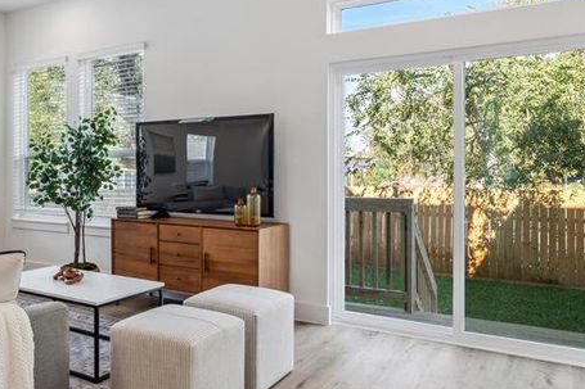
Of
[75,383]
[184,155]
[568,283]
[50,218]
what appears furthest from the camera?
[50,218]

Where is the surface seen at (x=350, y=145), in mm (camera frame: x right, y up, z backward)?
(411, 376, -4249)

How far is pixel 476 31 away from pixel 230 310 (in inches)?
94.2

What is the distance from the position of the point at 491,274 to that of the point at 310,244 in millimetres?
1229

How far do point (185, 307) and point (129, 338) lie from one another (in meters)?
0.48

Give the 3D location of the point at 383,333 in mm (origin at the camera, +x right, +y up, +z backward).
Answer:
(614, -978, -4079)

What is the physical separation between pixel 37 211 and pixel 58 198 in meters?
2.41

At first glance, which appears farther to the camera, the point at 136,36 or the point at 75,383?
the point at 136,36

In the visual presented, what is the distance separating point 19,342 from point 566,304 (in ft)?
10.5

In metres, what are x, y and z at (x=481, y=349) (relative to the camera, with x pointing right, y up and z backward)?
(1.18, -0.99, -3.82)

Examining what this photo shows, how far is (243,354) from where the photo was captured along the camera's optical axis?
8.79 ft

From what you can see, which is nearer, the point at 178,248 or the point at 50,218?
the point at 178,248

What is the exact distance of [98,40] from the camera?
5.15 meters

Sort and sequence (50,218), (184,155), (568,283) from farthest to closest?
(50,218), (184,155), (568,283)

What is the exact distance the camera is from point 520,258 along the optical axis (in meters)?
3.78

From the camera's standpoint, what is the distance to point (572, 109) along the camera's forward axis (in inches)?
143

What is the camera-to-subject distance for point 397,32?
393 cm

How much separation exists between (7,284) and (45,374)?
1.36 ft

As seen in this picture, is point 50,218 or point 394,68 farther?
point 50,218

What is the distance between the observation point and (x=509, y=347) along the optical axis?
3769 mm

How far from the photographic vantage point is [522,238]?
3763 millimetres

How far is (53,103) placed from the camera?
5.50 metres

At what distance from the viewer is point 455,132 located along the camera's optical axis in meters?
3.87
